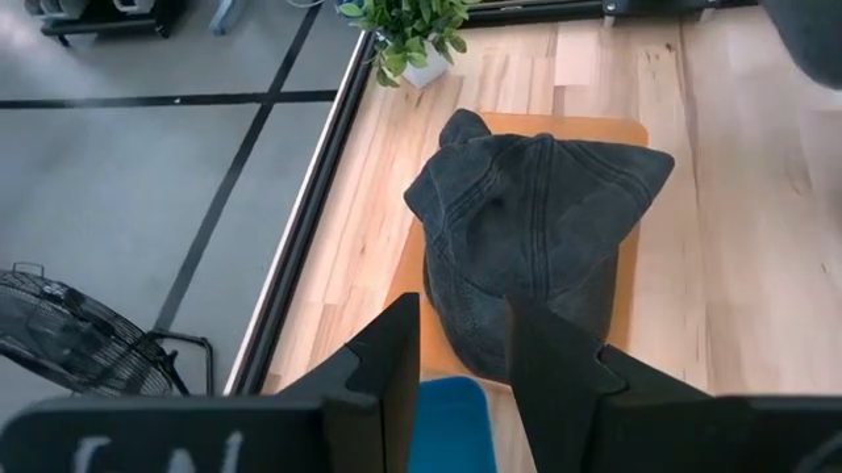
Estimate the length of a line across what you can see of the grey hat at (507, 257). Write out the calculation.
True size ≈ 18.1 cm
Edge pixels: (465, 364), (555, 139)
Apparent size = √((555 − 465)² + (364 − 139)²) = 242 px
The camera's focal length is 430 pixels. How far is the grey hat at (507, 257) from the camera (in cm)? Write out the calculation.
Distance from the camera = focal length × true size ÷ apparent size = 430 × 18.1 ÷ 242 = 32.2 cm
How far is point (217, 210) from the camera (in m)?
1.77
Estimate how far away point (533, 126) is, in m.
0.42
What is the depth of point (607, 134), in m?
0.40
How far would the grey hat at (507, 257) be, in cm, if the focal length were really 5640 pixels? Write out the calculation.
Distance from the camera = focal length × true size ÷ apparent size = 5640 × 18.1 ÷ 242 = 421.8 cm
